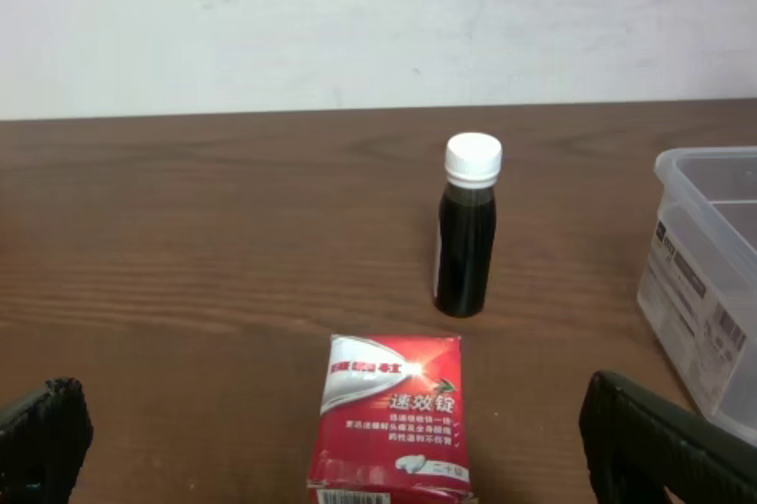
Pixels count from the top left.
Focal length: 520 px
gap between jaw tips and the bottle?
1. 48.0 centimeters
2. 104.6 centimeters
3. 22.0 centimeters
4. 227.9 centimeters
3
right of the claw: the white cap?
1. Yes
2. No
1
How far should the hand move laterally to line up with the white printed sticker at [700, 335]?
1. 19.5 centimeters right
2. 19.5 centimeters left
1
